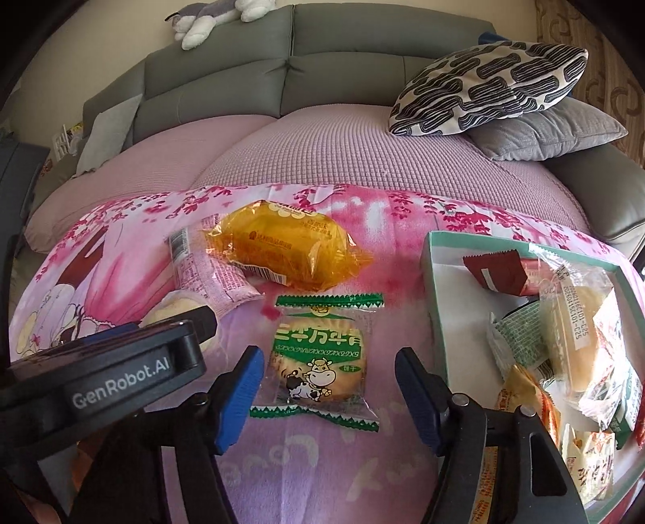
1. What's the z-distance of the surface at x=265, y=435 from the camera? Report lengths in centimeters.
I'd say 10.9 cm.
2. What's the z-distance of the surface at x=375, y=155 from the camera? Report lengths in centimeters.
I'd say 30.6 cm.
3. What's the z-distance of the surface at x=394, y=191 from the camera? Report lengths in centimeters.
I'd say 25.0 cm.
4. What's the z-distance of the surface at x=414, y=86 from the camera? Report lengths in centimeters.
I'd say 32.5 cm.
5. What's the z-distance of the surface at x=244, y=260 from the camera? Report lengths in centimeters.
I'd say 16.0 cm.
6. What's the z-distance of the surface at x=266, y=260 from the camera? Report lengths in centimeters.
I'd say 15.3 cm.
